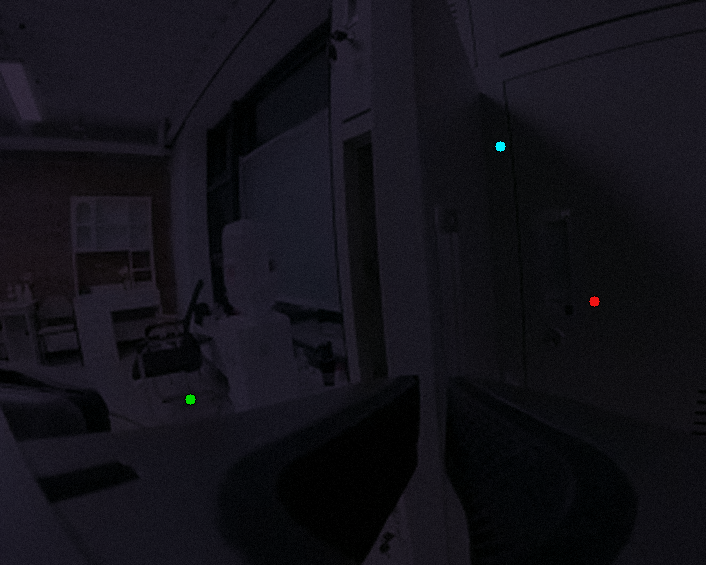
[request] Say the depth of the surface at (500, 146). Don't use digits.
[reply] twenty-nine centimetres
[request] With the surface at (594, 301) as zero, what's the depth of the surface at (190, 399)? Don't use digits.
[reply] two hundred forty-eight centimetres
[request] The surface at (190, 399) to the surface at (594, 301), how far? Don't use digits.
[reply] three hundred eleven centimetres
